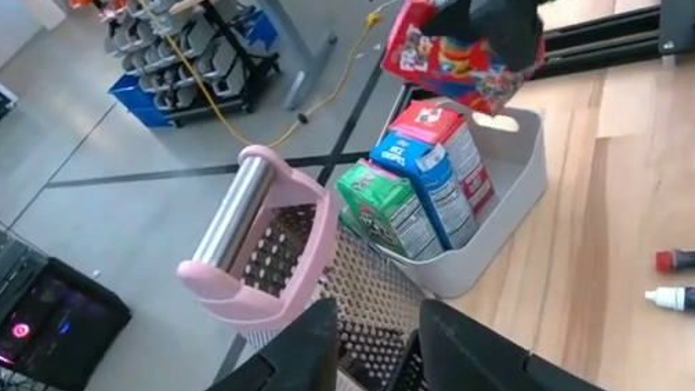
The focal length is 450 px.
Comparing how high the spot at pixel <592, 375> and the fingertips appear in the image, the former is lower.
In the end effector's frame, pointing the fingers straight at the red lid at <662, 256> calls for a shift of 254 mm to the right and 77 mm down.
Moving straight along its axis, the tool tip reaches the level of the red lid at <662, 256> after 243 mm.
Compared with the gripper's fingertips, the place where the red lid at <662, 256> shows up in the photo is higher.
